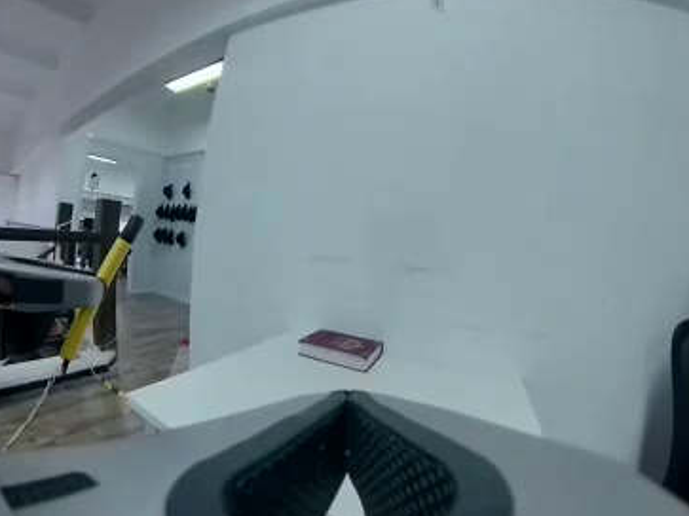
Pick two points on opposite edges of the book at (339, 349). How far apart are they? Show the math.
Real size ≈ 23.3 cm
Endpoints: (301, 340), (377, 358)
Size in the image = √((377 − 301)² + (358 − 340)²) = 78 px
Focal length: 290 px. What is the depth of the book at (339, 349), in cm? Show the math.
Depth = focal length × real size / size in the image = 290 × 23.3 / 78 = 86.6 cm
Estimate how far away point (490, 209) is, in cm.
79.2
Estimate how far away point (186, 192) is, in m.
4.211
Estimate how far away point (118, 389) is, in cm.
160.0
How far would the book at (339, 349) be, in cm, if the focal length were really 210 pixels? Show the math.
Depth = focal length × real size / size in the image = 210 × 23.3 / 78 = 62.7 cm
